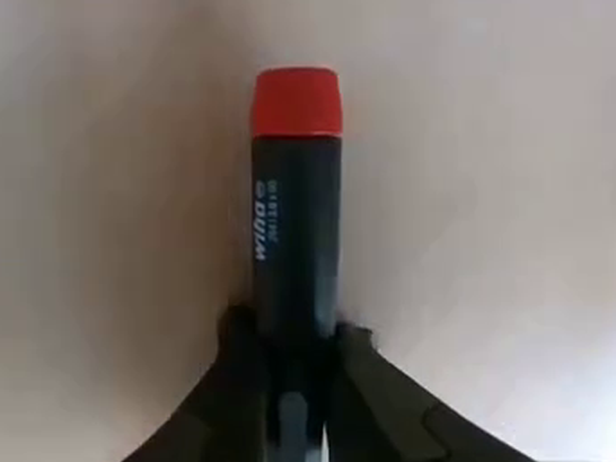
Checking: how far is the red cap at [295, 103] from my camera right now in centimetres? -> around 8.3 centimeters
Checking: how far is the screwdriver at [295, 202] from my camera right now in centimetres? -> around 8.5 centimeters
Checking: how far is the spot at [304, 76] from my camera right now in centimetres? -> around 8.4 centimeters
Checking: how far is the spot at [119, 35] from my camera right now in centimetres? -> around 8.5 centimeters
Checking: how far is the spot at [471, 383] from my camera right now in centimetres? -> around 11.5 centimeters
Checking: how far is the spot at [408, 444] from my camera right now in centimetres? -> around 6.5 centimeters
